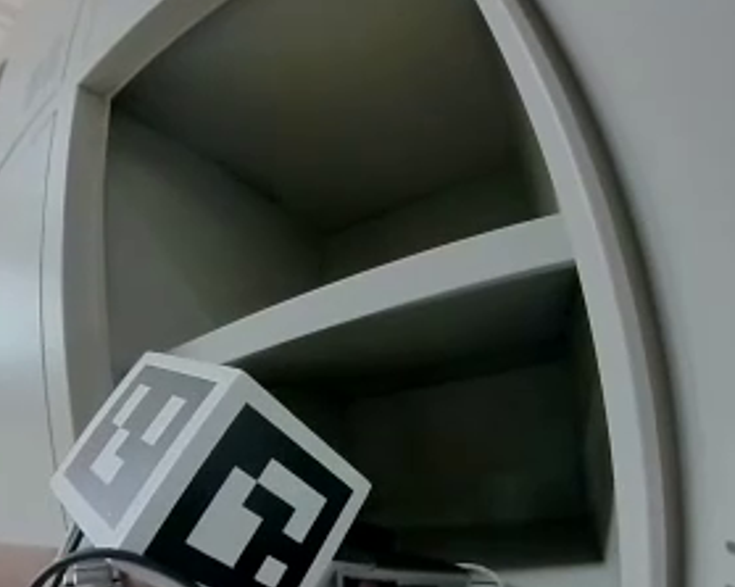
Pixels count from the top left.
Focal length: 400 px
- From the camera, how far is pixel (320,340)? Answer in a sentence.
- Measured from the camera, pixel (320,340) is 21.1 cm away.
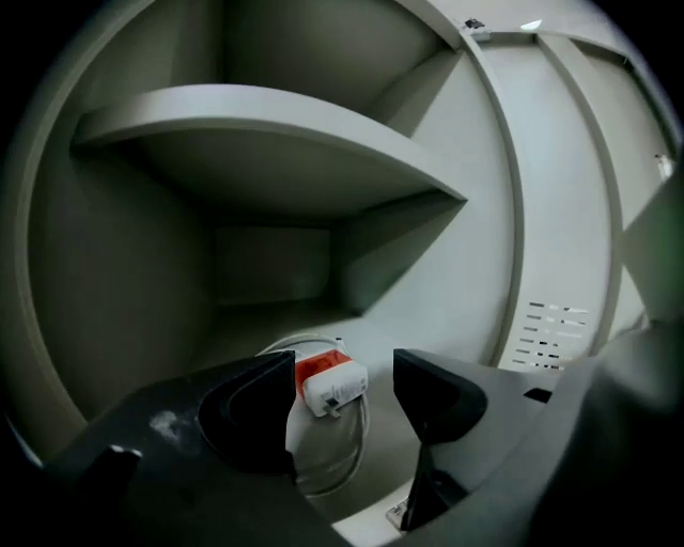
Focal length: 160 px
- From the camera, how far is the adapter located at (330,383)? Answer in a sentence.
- Measured from the camera, the adapter located at (330,383) is 11.3 cm away.
